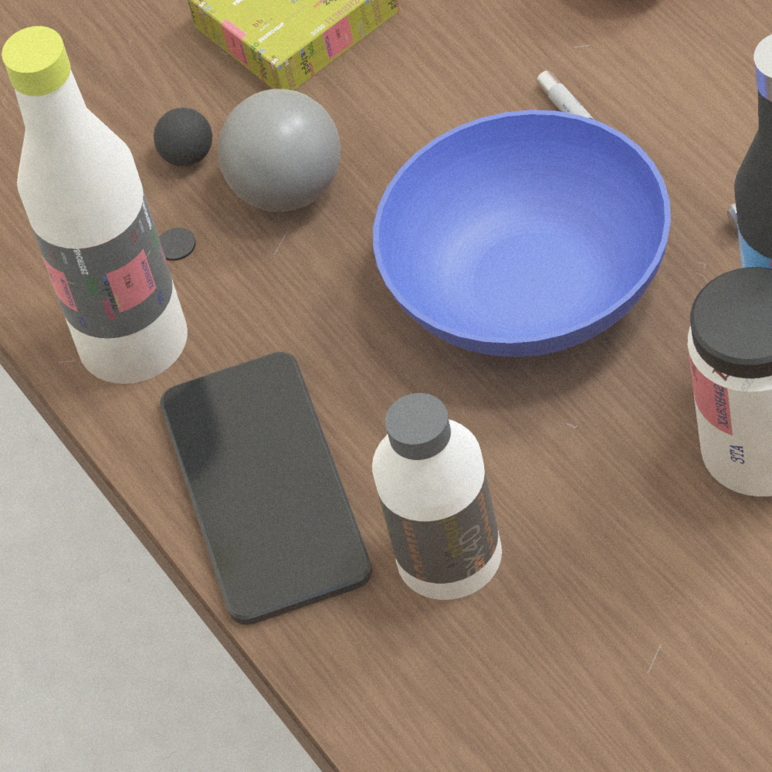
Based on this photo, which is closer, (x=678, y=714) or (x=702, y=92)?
(x=678, y=714)

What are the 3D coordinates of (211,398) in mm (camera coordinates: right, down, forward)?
(-92, 7, 1733)

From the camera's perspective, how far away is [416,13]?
1.887 meters

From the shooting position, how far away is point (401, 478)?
5.181 feet

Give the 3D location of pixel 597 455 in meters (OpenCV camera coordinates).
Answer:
(0.108, 0.036, 1.685)

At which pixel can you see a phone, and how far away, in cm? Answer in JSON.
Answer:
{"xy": [265, 488], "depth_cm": 169.3}

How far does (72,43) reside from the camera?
6.276ft

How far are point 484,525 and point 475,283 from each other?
0.613 feet

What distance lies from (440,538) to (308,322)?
20.6 centimetres

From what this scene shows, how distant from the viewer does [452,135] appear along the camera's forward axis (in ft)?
5.782

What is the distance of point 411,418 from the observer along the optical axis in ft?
5.149

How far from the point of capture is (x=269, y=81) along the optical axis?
6.116 ft

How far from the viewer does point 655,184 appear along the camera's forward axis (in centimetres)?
172.7

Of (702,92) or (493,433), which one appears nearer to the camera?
(493,433)

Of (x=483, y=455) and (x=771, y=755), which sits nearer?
(x=771, y=755)

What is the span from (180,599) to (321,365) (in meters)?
0.721

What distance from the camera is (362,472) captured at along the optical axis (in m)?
1.701

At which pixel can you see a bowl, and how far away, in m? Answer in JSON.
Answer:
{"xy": [523, 231], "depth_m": 1.774}

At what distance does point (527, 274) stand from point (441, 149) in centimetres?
8.1
